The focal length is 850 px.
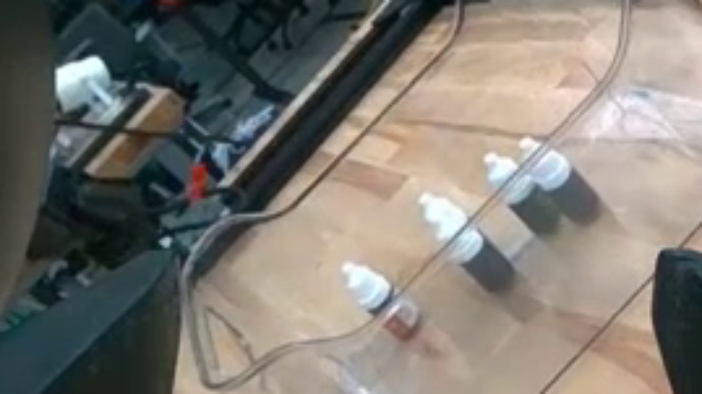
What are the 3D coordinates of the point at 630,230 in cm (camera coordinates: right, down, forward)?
(12.7, 1.5, 38.6)

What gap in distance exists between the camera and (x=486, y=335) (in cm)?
41.1

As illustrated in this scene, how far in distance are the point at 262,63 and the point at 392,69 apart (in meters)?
3.753

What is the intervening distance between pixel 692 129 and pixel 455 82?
10.90 inches

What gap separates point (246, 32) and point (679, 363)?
4.419m

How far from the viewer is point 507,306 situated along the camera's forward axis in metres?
0.416

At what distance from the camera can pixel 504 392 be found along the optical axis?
14.73 inches

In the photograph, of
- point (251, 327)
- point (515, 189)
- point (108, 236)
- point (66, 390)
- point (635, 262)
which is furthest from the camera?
point (108, 236)

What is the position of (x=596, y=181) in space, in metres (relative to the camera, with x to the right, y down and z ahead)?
(0.120, -0.008, 0.413)

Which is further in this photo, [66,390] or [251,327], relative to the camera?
[251,327]

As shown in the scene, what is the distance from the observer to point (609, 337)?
1.147 ft

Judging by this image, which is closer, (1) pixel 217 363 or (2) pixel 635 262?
(2) pixel 635 262

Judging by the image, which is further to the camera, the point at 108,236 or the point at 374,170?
the point at 108,236

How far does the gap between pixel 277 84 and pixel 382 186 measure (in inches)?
152.42

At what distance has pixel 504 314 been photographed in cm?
41.3

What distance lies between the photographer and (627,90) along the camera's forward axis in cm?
42.6

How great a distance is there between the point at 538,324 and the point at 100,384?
0.330m

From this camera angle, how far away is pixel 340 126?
78.4cm

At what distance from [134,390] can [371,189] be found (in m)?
0.552

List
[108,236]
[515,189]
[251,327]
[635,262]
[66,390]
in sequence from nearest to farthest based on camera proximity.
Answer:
[66,390] → [635,262] → [515,189] → [251,327] → [108,236]

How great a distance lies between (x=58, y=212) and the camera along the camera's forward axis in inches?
27.48

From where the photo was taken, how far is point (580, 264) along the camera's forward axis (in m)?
0.396

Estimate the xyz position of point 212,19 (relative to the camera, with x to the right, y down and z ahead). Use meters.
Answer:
(-0.707, -0.915, 4.338)
